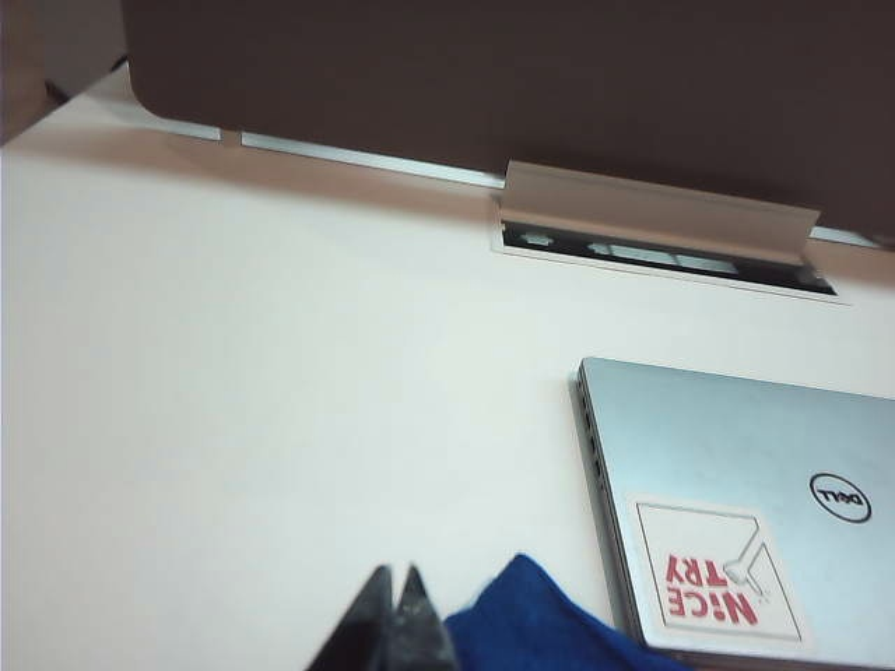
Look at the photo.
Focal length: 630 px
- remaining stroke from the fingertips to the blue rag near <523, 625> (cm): 14
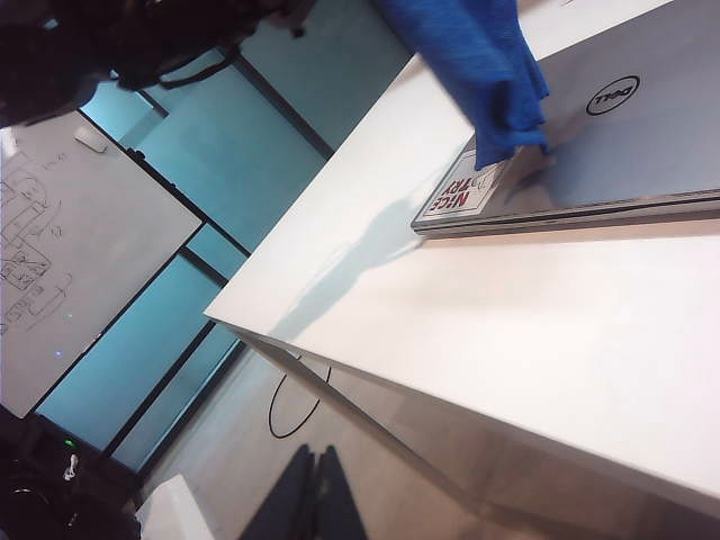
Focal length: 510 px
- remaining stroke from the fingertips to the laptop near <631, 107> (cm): 30
